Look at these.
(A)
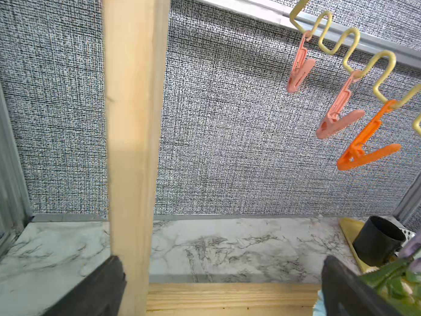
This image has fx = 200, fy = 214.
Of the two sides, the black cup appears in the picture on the right.
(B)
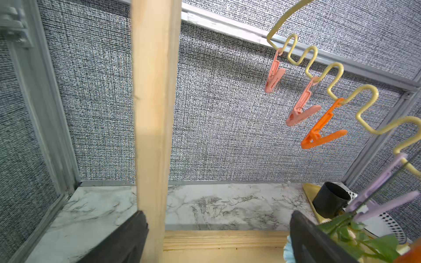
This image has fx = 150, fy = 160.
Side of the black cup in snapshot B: right.
